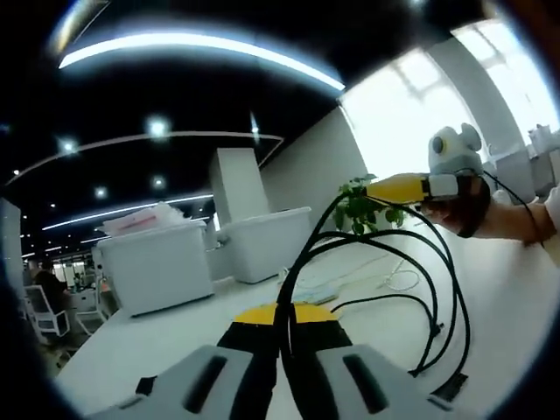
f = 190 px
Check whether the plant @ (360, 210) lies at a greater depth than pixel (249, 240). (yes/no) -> Yes
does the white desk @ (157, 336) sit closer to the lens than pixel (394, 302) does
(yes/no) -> No
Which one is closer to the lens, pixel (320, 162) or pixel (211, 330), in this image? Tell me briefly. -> It's pixel (211, 330).
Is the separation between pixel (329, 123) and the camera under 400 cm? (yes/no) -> Yes
